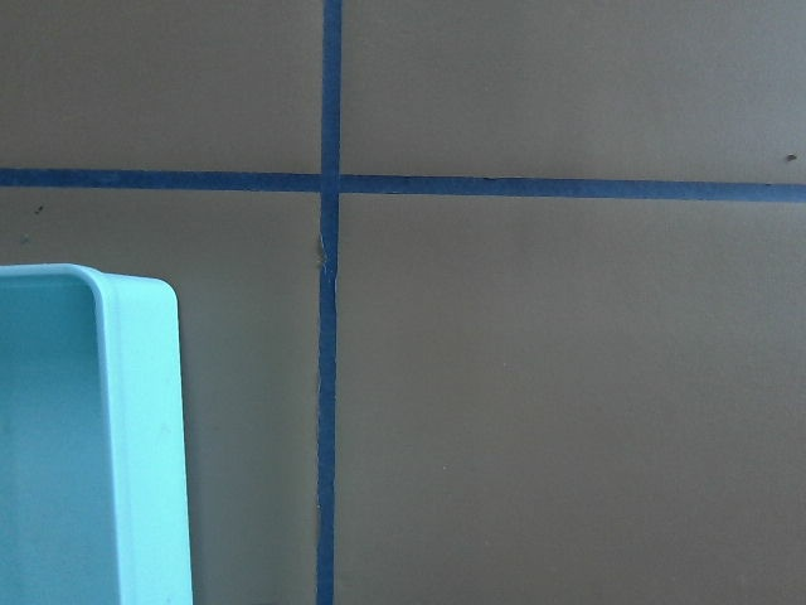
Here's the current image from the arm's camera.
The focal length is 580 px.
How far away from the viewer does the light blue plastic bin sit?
The camera sees the light blue plastic bin at a depth of 32.8 centimetres.
